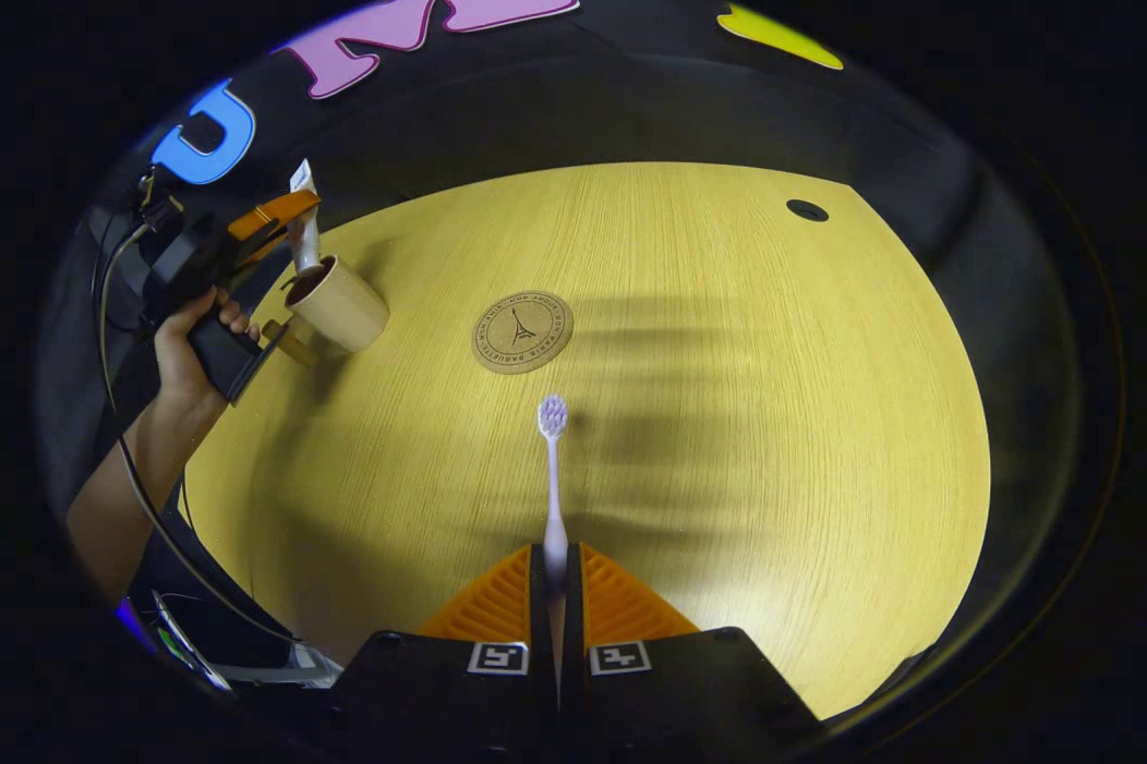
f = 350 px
Question: Was the camera aimed too far right to have the cup seen at column 334, row 299 centred?
Answer: yes

Question: After a vertical flip of this frame, where would the cup seen at column 334, row 299 appear: left or right?
Answer: left

